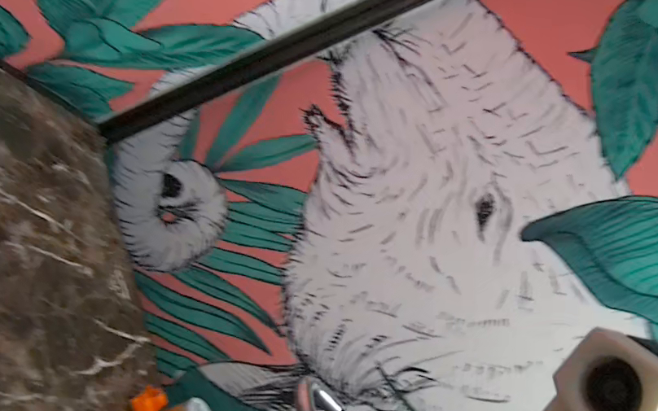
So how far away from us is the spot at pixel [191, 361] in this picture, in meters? Around 0.777m
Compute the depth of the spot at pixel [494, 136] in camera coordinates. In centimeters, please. Around 77.4cm
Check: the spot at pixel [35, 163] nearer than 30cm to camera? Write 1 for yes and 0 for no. 0
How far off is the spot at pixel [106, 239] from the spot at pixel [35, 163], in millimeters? Around 131mm
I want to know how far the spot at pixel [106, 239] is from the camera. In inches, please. Around 27.2in
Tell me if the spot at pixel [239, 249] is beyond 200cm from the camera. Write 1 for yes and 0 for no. 0
